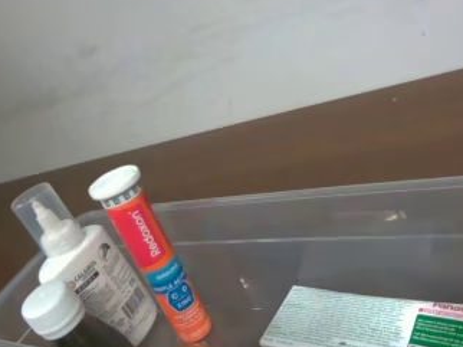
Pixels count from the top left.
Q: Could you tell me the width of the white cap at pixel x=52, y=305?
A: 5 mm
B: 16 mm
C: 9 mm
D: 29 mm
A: D
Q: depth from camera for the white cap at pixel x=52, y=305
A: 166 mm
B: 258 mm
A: B
